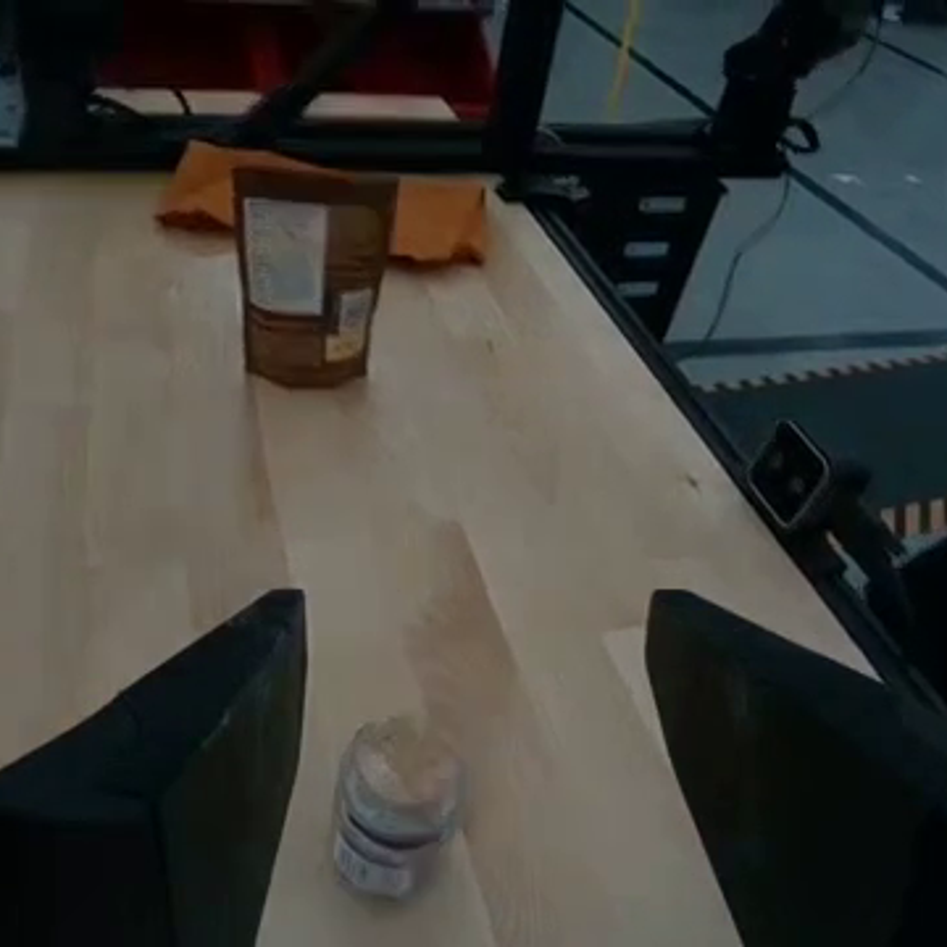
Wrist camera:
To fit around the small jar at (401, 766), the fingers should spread 3.6 cm.
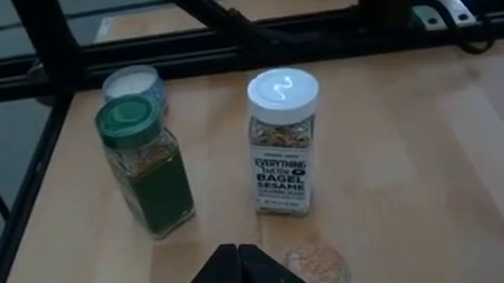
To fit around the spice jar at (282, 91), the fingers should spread 4.1 cm.
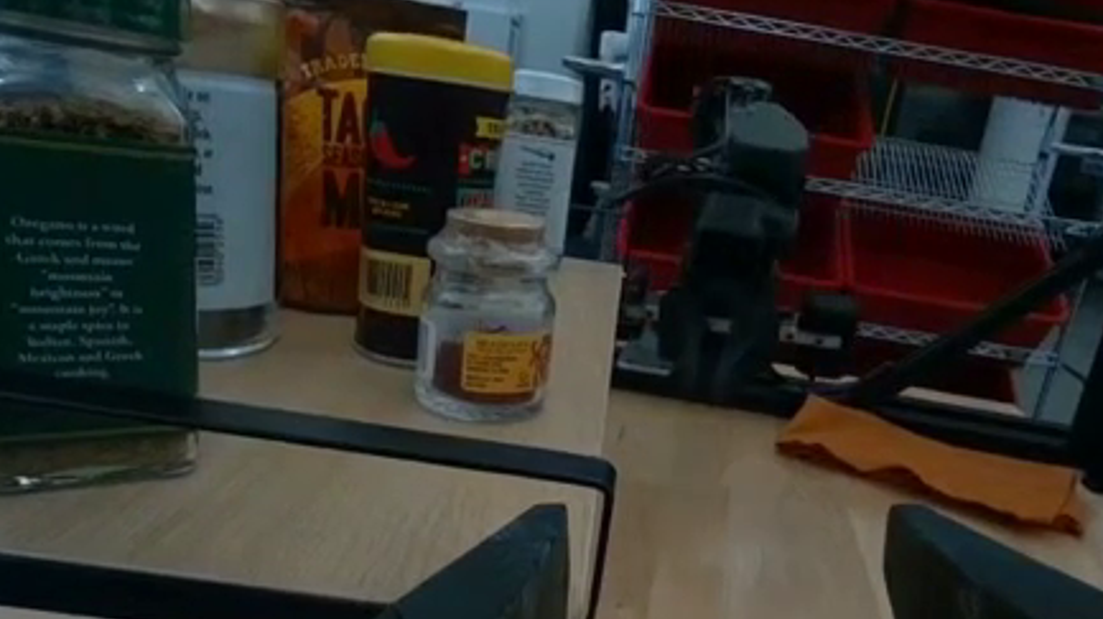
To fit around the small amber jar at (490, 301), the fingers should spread 3.8 cm.
